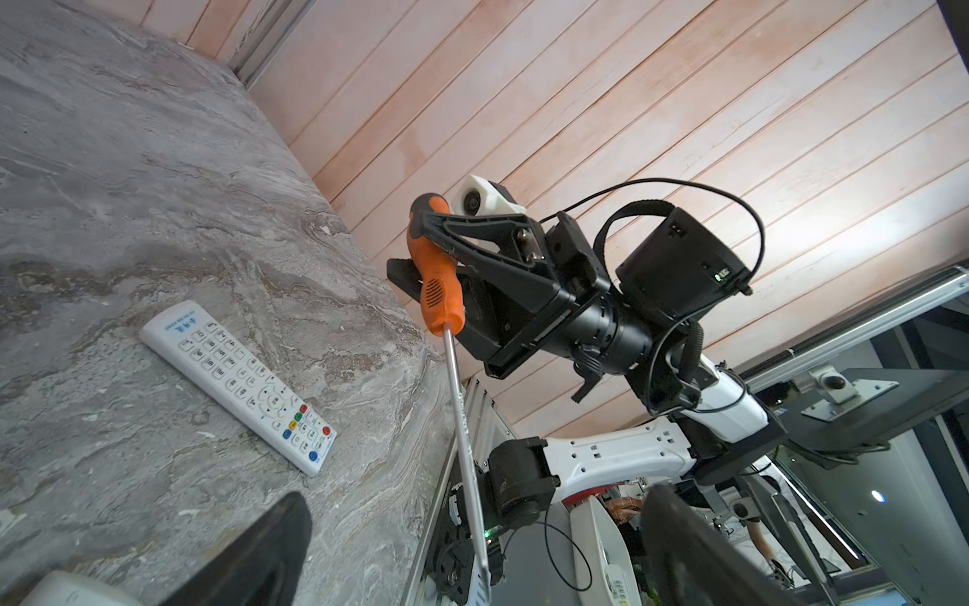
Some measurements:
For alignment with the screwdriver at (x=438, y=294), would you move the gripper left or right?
left
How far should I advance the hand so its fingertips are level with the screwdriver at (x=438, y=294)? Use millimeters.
95
